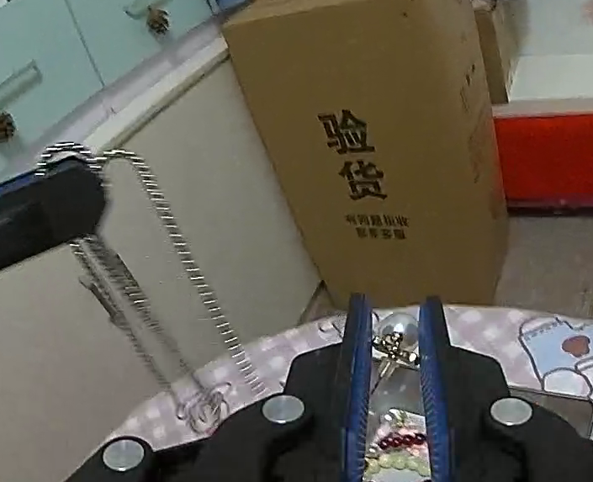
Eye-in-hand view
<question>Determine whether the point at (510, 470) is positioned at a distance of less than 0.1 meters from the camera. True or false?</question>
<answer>True.</answer>
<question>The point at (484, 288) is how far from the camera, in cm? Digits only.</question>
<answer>118.0</answer>
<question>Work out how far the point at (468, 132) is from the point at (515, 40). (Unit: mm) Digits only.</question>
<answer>589</answer>
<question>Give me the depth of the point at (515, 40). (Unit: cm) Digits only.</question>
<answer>134.7</answer>
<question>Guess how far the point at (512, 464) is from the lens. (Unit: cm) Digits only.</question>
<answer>7.2</answer>
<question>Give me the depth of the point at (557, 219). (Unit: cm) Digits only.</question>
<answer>137.2</answer>
